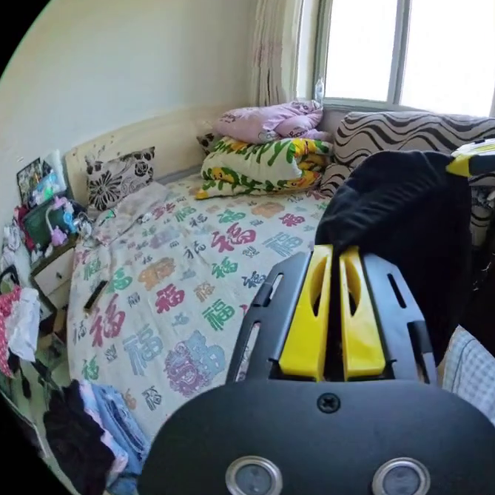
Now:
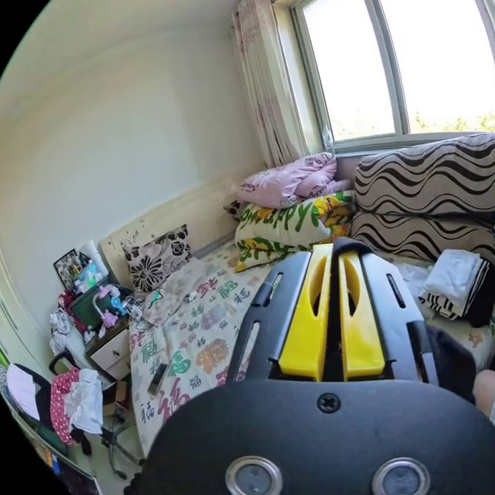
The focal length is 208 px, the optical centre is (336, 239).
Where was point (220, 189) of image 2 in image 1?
[197, 118]
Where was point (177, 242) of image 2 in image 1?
[141, 162]
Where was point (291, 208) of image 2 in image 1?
[268, 143]
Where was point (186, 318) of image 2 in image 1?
[135, 238]
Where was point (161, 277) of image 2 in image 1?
[118, 196]
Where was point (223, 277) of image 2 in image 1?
[181, 203]
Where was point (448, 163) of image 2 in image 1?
[430, 130]
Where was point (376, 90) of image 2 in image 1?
[379, 58]
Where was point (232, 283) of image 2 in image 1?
[190, 209]
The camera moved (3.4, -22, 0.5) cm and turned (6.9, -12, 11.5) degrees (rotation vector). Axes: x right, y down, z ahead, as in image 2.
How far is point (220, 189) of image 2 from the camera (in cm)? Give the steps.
Same point in image 1: (197, 118)
Lens distortion: too large to triangulate
Estimated depth ≈ 233.2 cm
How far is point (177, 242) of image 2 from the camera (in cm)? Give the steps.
Same point in image 1: (141, 162)
Lens distortion: too large to triangulate
Estimated depth ≈ 181.8 cm
